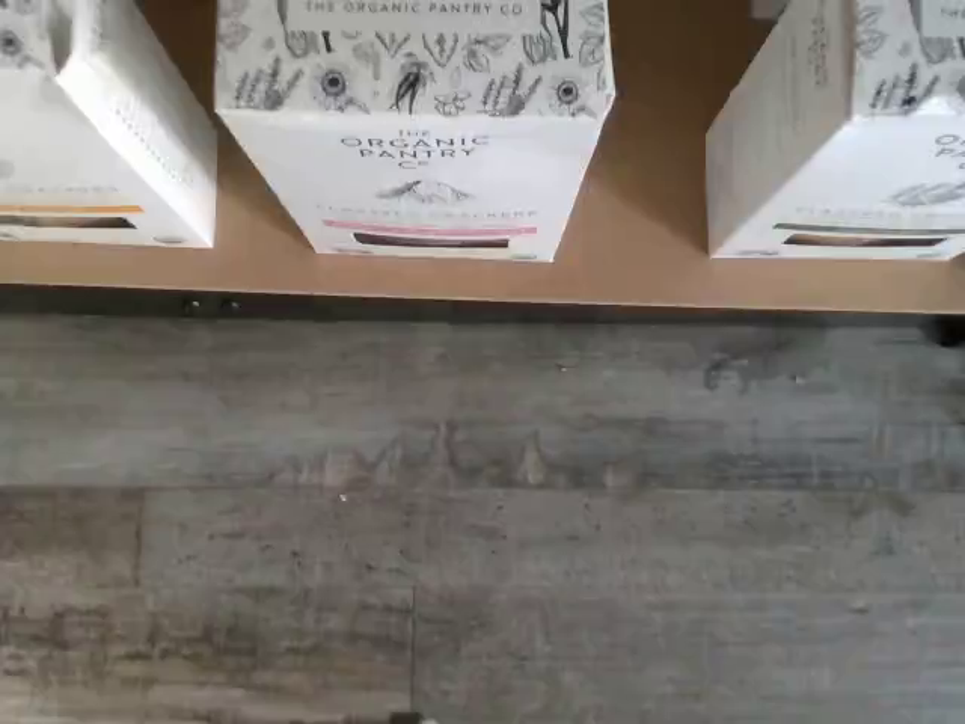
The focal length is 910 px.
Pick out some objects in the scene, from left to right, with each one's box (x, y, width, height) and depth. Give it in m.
- white cardboard box: [0, 0, 217, 247]; 0.322 m
- white cardboard box: [217, 0, 397, 261]; 0.286 m
- white cardboard box: [707, 0, 258, 259]; 0.293 m

